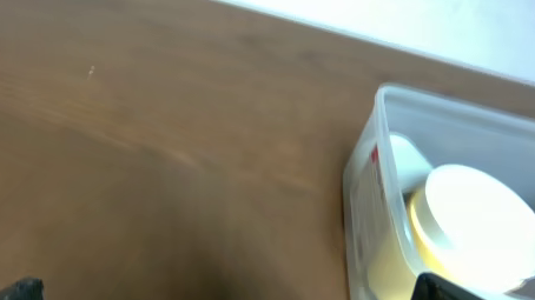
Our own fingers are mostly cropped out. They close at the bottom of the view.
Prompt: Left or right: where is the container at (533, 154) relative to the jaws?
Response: right

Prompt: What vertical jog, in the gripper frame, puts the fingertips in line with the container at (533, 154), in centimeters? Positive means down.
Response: 7.0

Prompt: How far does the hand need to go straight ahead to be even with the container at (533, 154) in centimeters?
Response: 23.3

